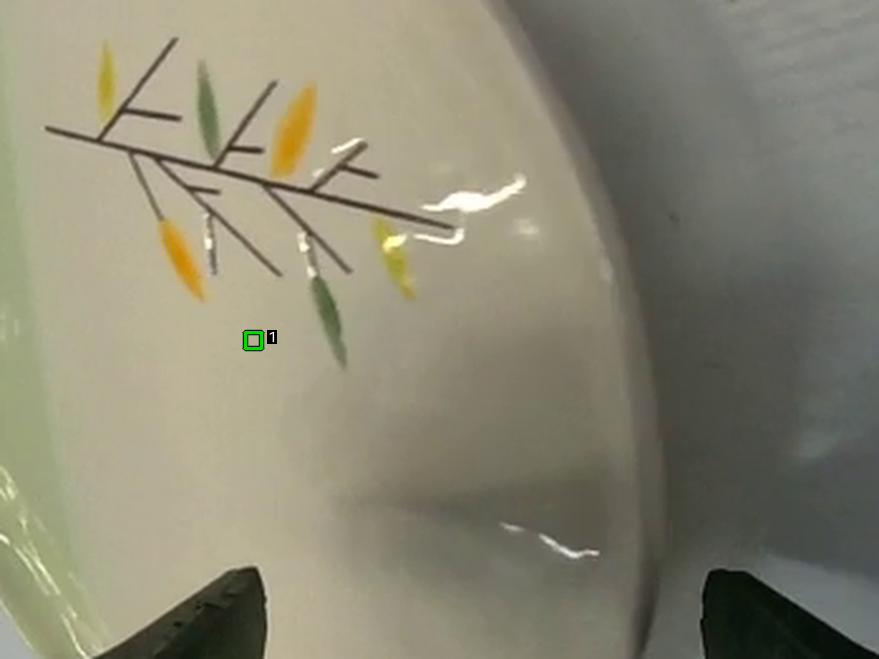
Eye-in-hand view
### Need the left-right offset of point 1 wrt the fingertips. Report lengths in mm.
44 millimetres left

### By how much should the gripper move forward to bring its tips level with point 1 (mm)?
Approximately 63 millimetres

